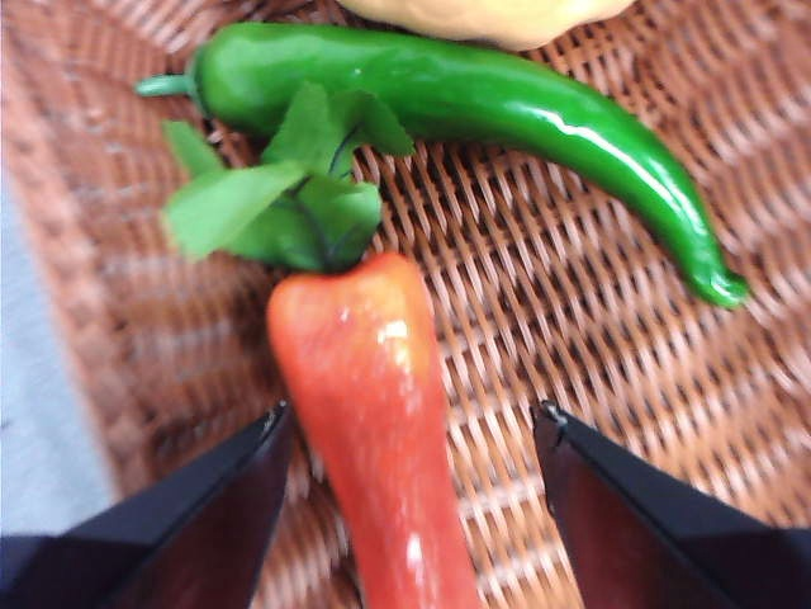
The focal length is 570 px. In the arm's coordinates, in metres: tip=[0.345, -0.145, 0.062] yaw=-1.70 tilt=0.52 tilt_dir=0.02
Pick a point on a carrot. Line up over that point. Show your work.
Carrot: at (369, 420)
Where the gripper would land: (428, 414)
Error right in the image ≈ -0.012 m
Error up in the image ≈ -0.001 m
Image right, in the arm's axes = (cos(yaw), sin(yaw)) = (cos(-1.70), sin(-1.70)) = (-0.129, -0.992)
Image up, in the arm's axes = (-sin(yaw), cos(yaw)) = (0.992, -0.129)
Move = error right × image right + error up × image up = -0.012 × (-0.129, -0.992) + (-0.001) × (0.992, -0.129) = (0.001, 0.012) m
Target = tip + move = (0.345, -0.145) + (0.001, 0.012) = (0.346, -0.133) m
Length of the move = √(0.001² + 0.012²) = 0.012 m
Lined up to begin with (within 0.02 m)? 0.012 < 0.02, so yes
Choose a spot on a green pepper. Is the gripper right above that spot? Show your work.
Green pepper: at (482, 100)
Where the gripper would land: (428, 414)
Error right in the image ≈ 0.018 m
Error up in the image ≈ 0.086 m
Image right, in the arm's axes = (cos(yaw), sin(yaw)) = (cos(-1.70), sin(-1.70)) = (-0.129, -0.992)
Image up, in the arm's axes = (-sin(yaw), cos(yaw)) = (0.992, -0.129)
Move = error right × image right + error up × image up = 0.018 × (-0.129, -0.992) + 0.086 × (0.992, -0.129) = (0.083, -0.029) m
Target = tip + move = (0.345, -0.145) + (0.083, -0.029) = (0.428, -0.174) m
Length of the move = √(0.083² + (-0.029)²) = 0.088 m
Lined up (within 0.02 m)? 0.088 ≥ 0.02, so no
